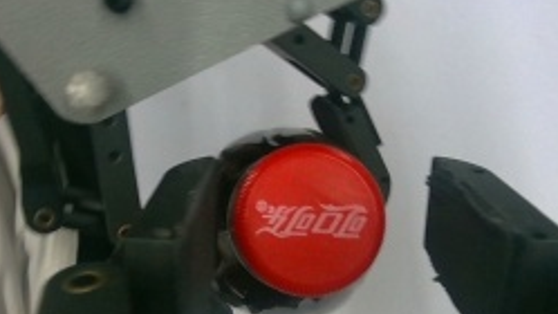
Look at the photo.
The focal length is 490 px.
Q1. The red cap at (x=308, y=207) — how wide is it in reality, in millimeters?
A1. 31 millimeters

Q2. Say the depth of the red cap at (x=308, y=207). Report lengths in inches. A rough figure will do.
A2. 4 inches

